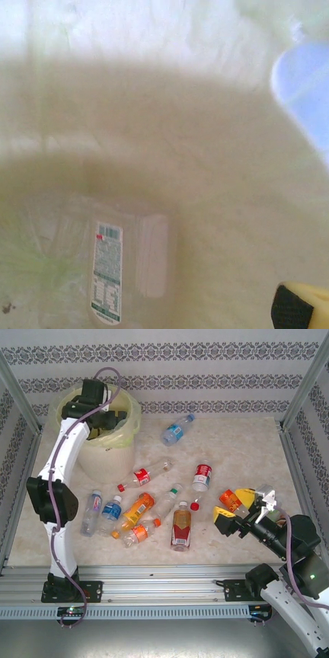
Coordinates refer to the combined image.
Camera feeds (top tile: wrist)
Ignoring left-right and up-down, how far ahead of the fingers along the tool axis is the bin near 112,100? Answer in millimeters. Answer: 99 millimeters
